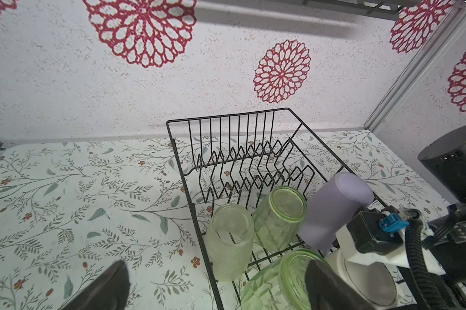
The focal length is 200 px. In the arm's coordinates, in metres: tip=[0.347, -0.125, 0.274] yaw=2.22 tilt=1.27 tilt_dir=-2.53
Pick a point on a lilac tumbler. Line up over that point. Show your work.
Lilac tumbler: pixel (333, 210)
Spot straight below the gripper: below the image
Offset right in the image ~ 0.208 m
Offset up in the image ~ 0.140 m
Image right, in the arm's axes = (cos(yaw), sin(yaw)) = (cos(2.22), sin(2.22)) = (-0.605, 0.797)
Image up, in the arm's axes = (-sin(yaw), cos(yaw)) = (-0.797, -0.605)
Move = offset right * image right + offset up * image up = 0.208 * (-0.605, 0.797) + 0.140 * (-0.797, -0.605) = (-0.237, 0.081) m
Goal = tip + move = (0.347, -0.125) + (-0.237, 0.081) = (0.110, -0.044) m
Length of the move = sqrt((-0.237)**2 + 0.081**2) = 0.250 m
Lined up before moving (within 0.02 m)? 0.250 >= 0.02, so no
